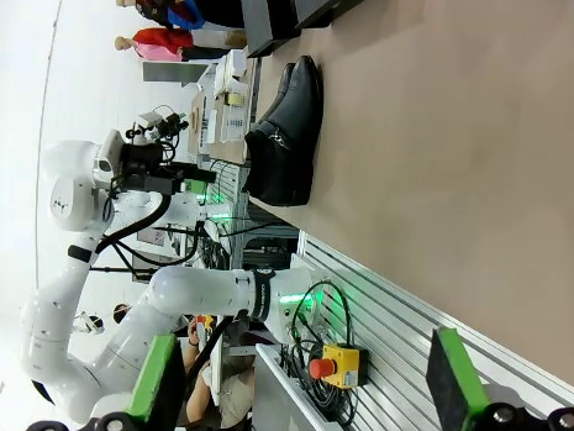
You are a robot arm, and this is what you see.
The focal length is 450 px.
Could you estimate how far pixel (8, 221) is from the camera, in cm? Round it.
424 cm.
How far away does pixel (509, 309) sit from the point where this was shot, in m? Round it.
0.33 m.
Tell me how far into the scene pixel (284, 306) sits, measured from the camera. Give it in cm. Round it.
102 cm.
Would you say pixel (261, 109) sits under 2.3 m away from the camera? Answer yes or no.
Yes.
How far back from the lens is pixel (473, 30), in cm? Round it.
39 cm.
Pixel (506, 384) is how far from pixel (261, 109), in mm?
905 mm.
